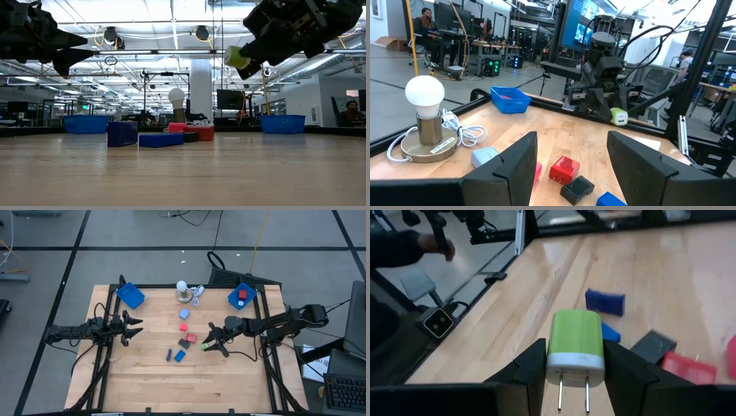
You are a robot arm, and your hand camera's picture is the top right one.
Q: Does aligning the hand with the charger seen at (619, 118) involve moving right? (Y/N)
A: Y.
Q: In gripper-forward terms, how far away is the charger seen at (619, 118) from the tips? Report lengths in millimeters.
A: ~250 mm.
